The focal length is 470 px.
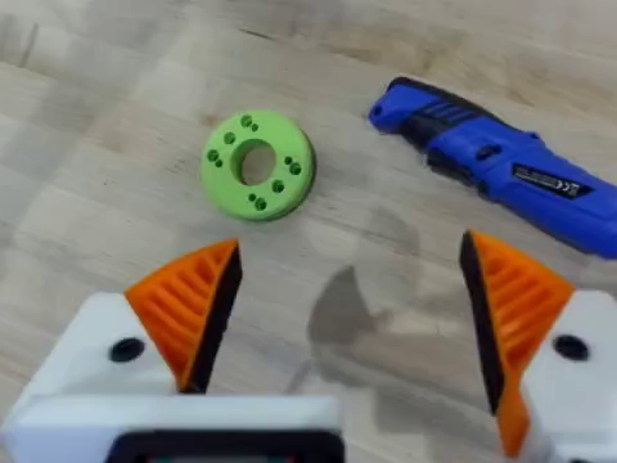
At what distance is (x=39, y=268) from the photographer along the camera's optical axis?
16.71 inches

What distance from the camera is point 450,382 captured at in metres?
0.339

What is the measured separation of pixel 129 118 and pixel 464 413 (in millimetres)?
367

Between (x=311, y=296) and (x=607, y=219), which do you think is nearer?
(x=607, y=219)

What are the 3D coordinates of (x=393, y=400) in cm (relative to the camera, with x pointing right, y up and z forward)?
(6.3, -12.5, 34.6)

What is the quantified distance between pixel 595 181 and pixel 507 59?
0.126m

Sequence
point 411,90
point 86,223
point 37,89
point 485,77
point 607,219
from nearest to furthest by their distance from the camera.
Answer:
point 607,219 < point 411,90 < point 485,77 < point 86,223 < point 37,89

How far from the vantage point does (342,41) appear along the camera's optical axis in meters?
0.391

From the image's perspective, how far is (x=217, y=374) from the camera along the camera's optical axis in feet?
1.239

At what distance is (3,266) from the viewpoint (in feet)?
1.418

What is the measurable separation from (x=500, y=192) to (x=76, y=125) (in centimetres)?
36.8

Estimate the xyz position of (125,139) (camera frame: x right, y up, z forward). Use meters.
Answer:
(-0.161, 0.081, 0.423)

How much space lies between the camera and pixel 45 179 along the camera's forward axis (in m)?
0.435

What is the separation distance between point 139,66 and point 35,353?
0.870 ft

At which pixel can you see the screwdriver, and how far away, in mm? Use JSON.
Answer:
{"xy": [514, 167], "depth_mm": 307}

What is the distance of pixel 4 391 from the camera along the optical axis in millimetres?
416

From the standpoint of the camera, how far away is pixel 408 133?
34.3 cm

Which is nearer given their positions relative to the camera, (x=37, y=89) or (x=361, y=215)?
(x=361, y=215)
